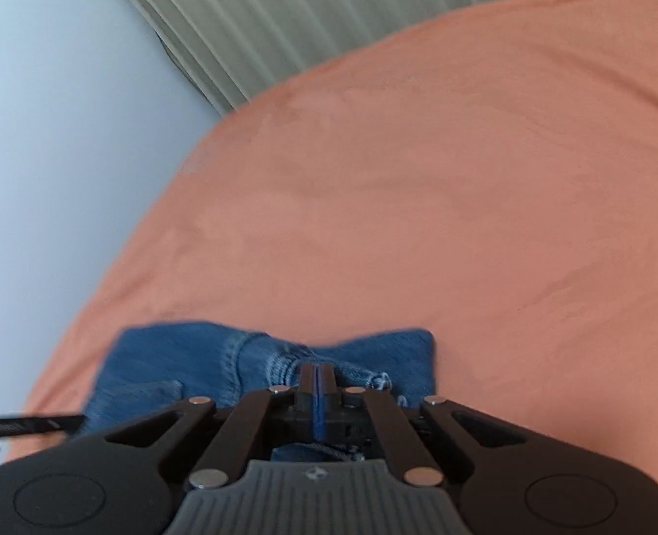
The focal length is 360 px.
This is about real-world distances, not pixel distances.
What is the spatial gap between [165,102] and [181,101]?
2.93 inches

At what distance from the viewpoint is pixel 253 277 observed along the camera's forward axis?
26.4 centimetres

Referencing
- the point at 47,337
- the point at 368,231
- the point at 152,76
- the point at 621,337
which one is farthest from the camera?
the point at 152,76

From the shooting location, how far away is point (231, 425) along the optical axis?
2.94 inches

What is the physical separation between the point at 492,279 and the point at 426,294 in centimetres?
3.5

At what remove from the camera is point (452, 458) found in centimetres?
6.5

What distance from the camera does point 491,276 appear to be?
17.0 centimetres

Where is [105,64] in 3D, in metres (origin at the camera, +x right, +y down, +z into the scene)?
(-0.776, -0.735, 0.969)

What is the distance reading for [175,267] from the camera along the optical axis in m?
0.337

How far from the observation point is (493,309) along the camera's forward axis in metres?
0.158

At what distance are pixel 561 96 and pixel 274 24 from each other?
1.113m

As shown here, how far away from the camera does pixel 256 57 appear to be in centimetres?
113.6

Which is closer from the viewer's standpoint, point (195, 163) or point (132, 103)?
point (195, 163)

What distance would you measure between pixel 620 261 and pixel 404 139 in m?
0.199

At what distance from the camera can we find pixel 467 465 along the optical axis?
0.060 metres

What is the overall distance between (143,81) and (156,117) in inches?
6.48

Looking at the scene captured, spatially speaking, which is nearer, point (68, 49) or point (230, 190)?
point (230, 190)

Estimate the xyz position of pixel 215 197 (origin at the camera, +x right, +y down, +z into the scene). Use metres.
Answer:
(-0.130, -0.081, 0.404)

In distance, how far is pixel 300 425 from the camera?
0.091m

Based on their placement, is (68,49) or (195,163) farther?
(68,49)

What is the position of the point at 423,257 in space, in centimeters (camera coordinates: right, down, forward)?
(5.2, -0.6, 20.0)

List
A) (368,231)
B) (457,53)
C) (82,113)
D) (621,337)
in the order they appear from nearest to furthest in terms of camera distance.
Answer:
(621,337)
(368,231)
(457,53)
(82,113)

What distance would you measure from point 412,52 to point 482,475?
1.636 ft
